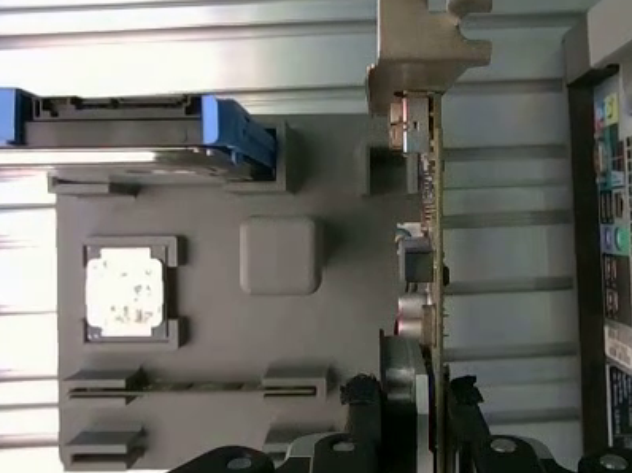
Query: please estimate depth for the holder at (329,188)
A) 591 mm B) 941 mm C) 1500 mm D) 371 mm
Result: D
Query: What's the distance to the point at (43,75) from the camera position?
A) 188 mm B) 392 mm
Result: B
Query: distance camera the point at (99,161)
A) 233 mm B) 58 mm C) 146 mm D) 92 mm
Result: A
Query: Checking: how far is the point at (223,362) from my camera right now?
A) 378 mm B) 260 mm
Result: A
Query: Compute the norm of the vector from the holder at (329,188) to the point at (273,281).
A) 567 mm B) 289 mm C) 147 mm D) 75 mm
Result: C
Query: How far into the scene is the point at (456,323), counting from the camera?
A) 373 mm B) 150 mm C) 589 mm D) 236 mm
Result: A
